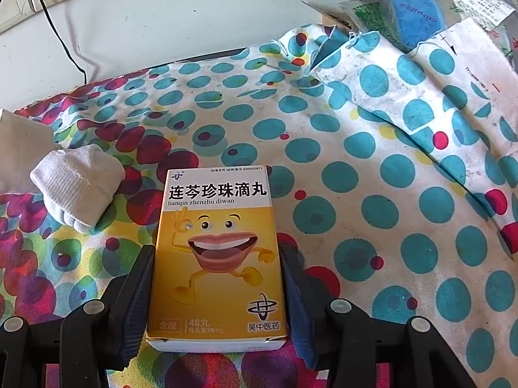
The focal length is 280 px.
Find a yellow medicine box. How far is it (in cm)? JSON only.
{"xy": [216, 282], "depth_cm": 10.1}
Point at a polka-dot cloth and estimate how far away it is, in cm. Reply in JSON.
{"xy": [413, 216], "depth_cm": 13.6}
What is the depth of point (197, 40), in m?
0.32
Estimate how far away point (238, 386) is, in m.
0.10
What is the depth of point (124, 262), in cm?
14.5
